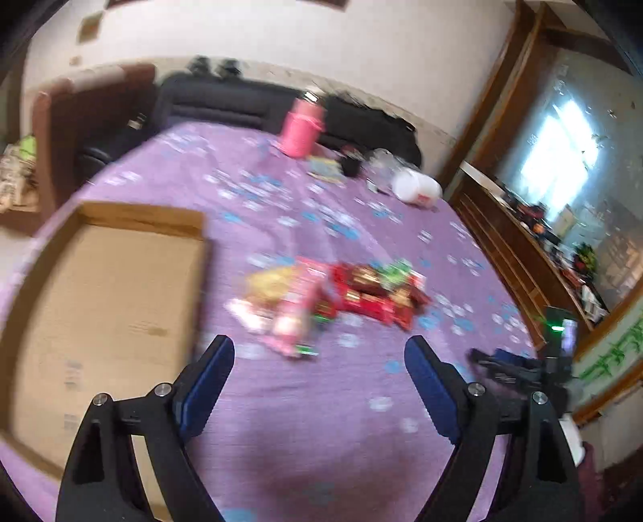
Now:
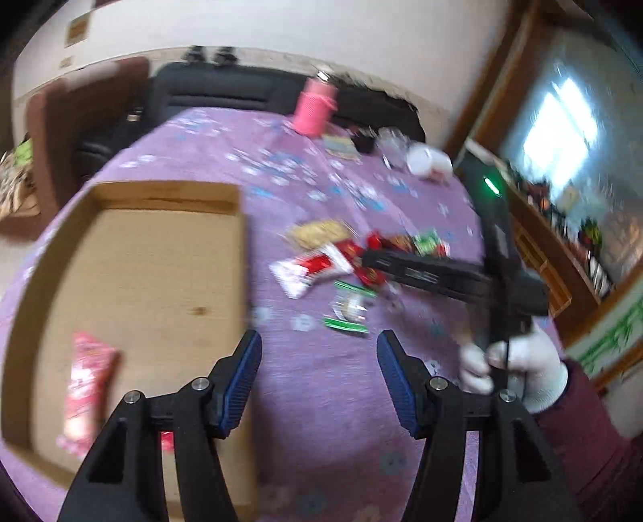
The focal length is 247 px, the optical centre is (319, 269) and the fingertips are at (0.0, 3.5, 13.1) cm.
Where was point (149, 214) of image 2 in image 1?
[124, 233]
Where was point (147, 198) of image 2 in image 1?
[124, 218]
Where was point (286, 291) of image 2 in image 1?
[236, 319]
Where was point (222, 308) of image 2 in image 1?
[177, 330]
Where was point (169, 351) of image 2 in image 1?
[129, 366]
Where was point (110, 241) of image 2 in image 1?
[88, 257]
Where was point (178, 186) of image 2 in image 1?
[151, 210]
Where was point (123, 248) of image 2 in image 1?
[98, 265]
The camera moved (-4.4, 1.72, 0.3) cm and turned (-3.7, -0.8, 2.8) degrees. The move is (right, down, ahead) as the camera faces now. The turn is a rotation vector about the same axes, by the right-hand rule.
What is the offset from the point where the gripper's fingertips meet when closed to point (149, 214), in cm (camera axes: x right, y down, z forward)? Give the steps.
Same point in image 1: (124, 233)
Lens distortion: too large to triangulate
Depth by eye ≈ 23.7 cm
Right of the camera ≈ -20.2 cm
Down from the camera ≈ -6.6 cm
Offset = (right, down, depth) - fingertips = (-20.2, -6.6, 23.7) - (0.0, 3.5, 13.1) = (-20.2, -10.1, 10.6) cm
Would the fingertips close on that exact spot? no
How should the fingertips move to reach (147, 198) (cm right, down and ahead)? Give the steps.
Same point in image 1: (124, 218)
Lens distortion: too large to triangulate
Depth by eye ≈ 23.3 cm
Right of the camera ≈ -20.5 cm
Down from the camera ≈ -8.5 cm
Offset = (right, down, depth) - fingertips = (-20.5, -8.5, 23.3) - (0.0, 3.5, 13.1) = (-20.5, -12.0, 10.2) cm
Would the fingertips close on that exact spot? no
